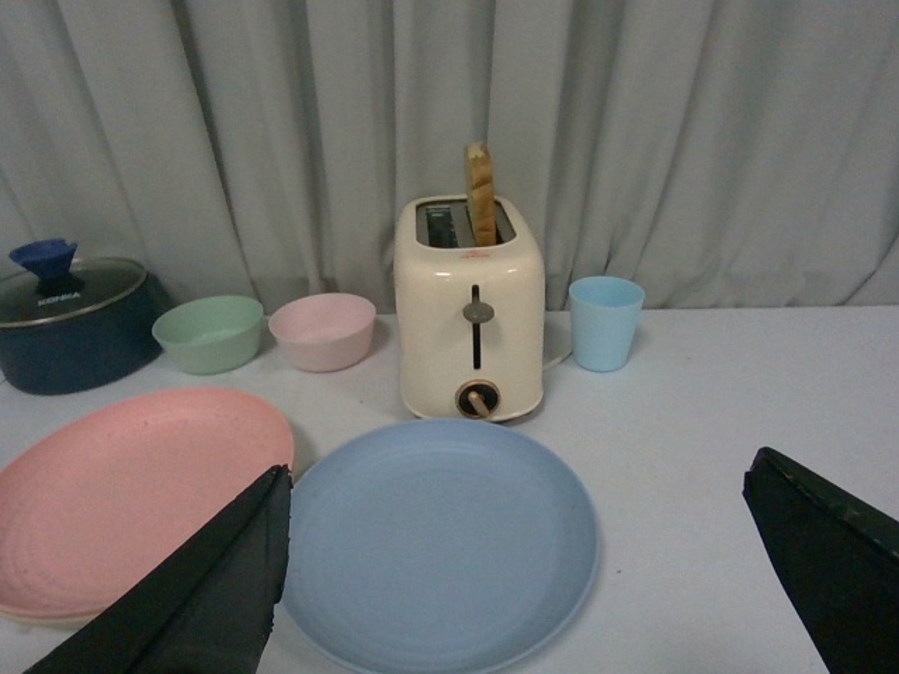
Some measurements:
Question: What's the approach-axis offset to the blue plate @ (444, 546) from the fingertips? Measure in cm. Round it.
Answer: 20 cm.

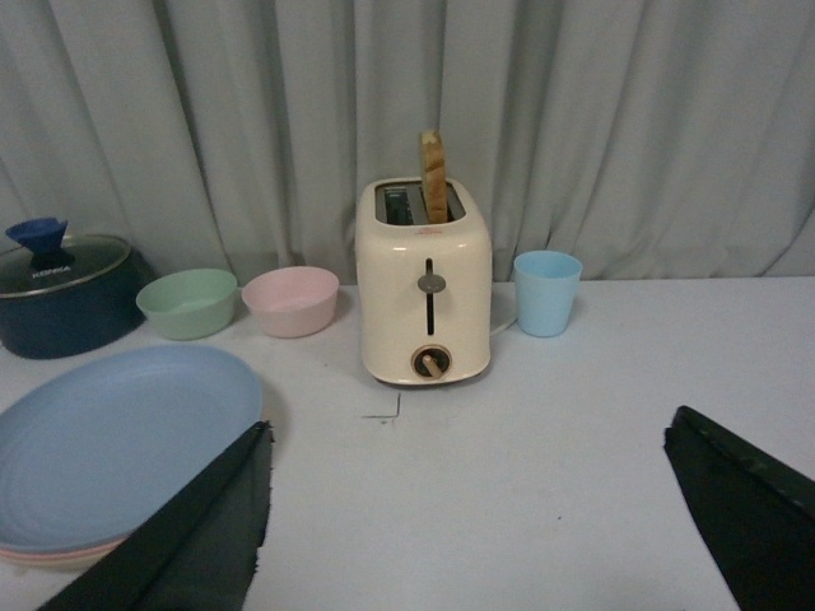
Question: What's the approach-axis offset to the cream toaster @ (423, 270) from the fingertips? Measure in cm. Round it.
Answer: 33 cm.

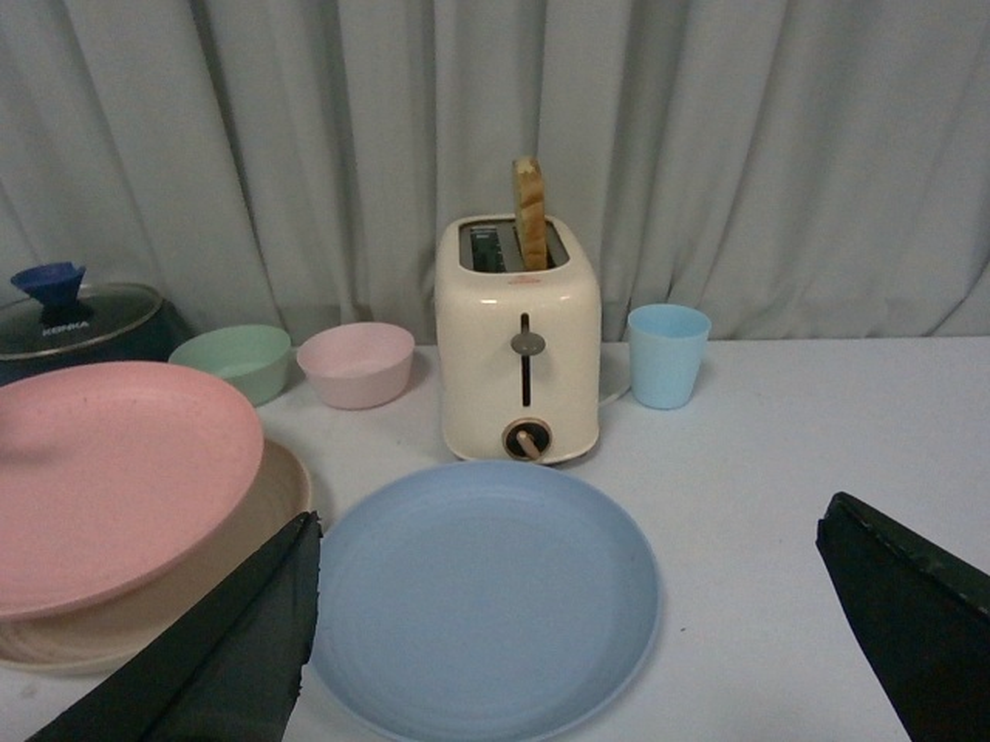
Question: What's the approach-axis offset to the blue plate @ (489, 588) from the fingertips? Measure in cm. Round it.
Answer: 21 cm.

